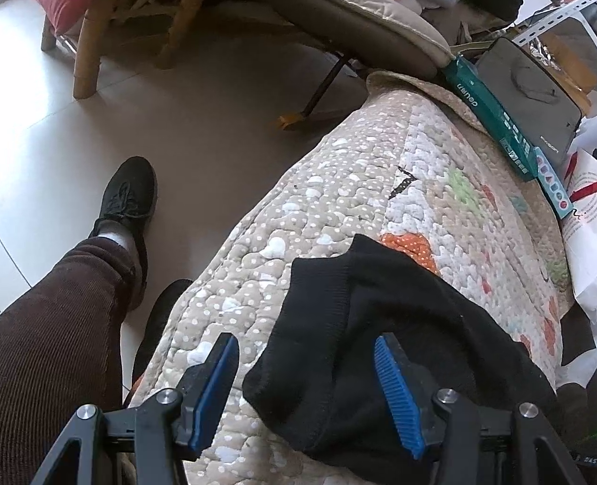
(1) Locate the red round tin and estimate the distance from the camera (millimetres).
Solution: Not in the image.
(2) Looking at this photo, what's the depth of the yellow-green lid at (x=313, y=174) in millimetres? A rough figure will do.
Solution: Can't see any yellow-green lid.
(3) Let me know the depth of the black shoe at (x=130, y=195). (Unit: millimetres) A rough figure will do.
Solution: 369 millimeters.
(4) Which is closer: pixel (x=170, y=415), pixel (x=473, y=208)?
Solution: Pixel (x=170, y=415).
